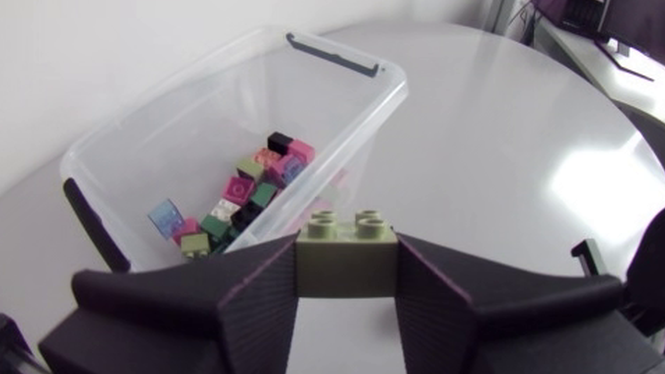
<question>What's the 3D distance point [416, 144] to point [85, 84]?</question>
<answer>60.6 cm.</answer>
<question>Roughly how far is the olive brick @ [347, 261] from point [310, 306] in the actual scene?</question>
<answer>29.5 cm.</answer>
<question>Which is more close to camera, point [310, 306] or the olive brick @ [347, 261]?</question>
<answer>The olive brick @ [347, 261].</answer>
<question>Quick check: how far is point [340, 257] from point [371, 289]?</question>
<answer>1.5 cm.</answer>
